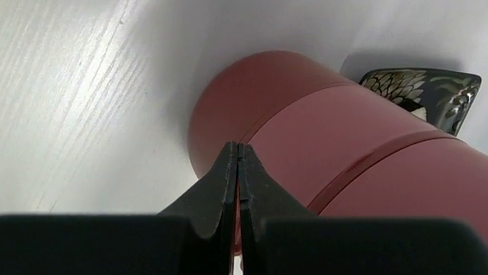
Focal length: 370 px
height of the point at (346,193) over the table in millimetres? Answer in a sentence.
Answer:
It's 166 mm up.
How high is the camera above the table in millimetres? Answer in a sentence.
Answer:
It's 265 mm up.
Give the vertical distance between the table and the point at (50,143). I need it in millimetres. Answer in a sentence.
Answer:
Its height is 0 mm.
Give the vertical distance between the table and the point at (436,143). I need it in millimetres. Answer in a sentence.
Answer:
It's 168 mm up.
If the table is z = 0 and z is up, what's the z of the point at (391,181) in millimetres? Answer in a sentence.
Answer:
It's 175 mm up.
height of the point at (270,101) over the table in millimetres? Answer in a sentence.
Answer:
Its height is 75 mm.
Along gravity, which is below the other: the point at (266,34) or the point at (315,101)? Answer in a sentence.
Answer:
The point at (266,34) is lower.
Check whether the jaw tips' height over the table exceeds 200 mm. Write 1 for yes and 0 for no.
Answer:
0.
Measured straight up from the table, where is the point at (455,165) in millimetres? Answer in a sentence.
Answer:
It's 184 mm up.
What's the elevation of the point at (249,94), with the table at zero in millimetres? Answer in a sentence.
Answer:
It's 53 mm up.
